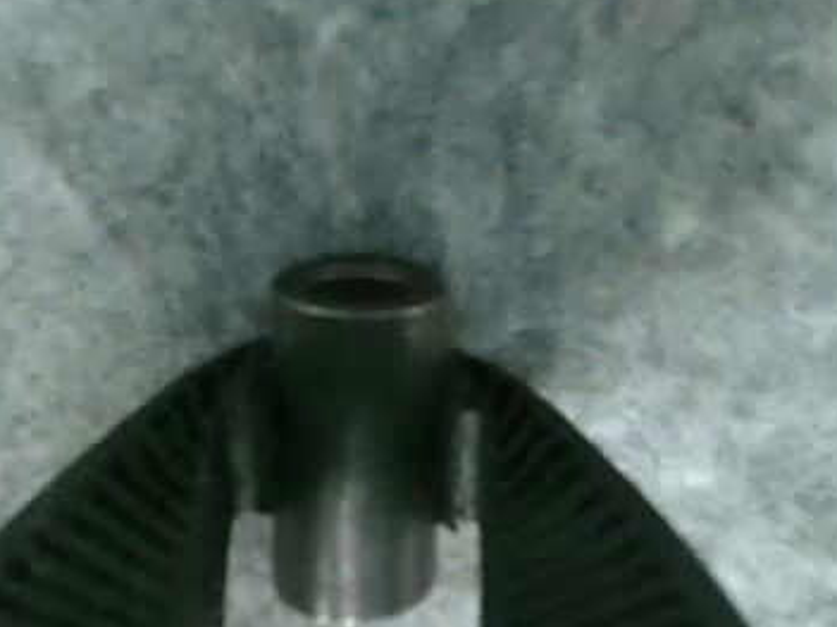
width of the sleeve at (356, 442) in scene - 2.4 centimeters
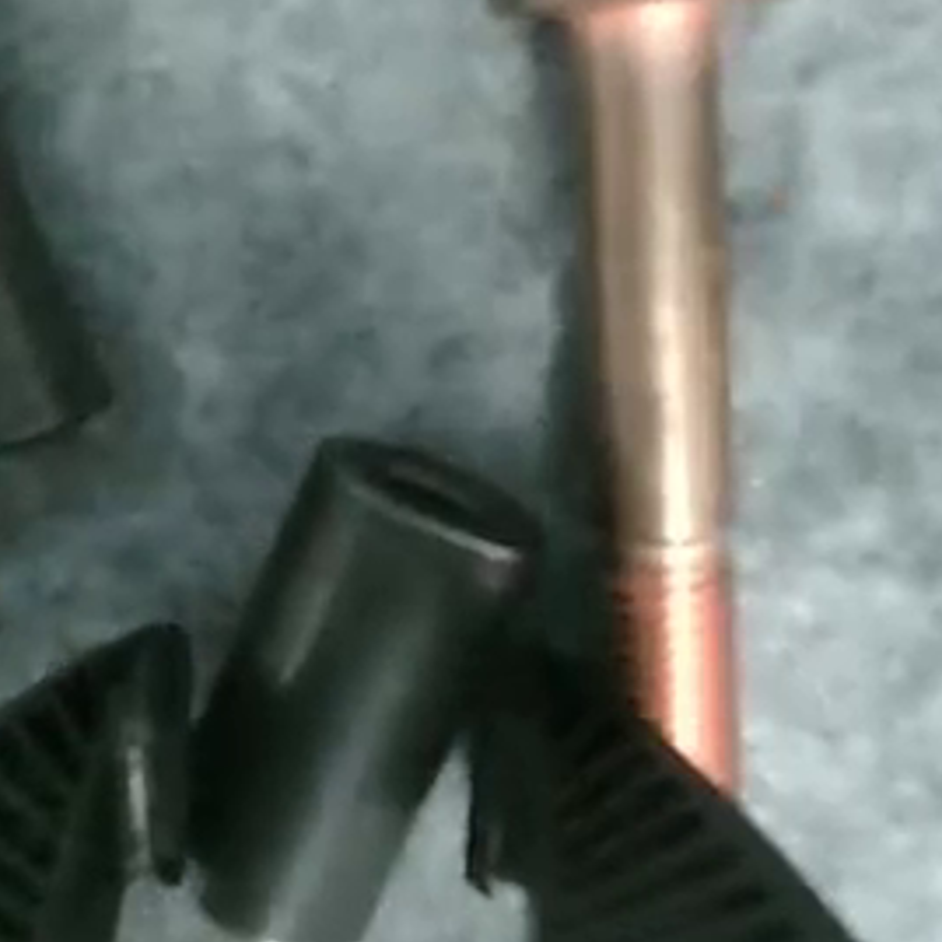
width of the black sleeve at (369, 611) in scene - 1.7 centimeters
